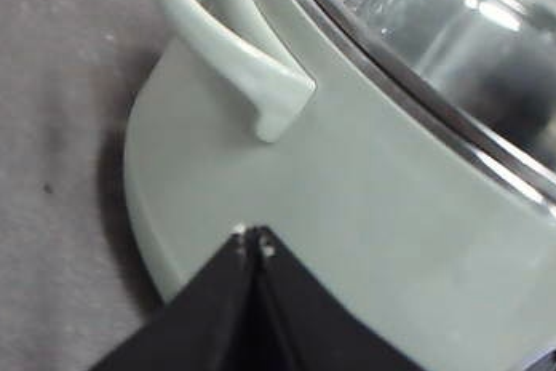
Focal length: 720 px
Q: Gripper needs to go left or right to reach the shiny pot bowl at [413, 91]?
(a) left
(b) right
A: b
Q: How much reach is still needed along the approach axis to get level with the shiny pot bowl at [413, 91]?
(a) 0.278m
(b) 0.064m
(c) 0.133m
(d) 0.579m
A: b
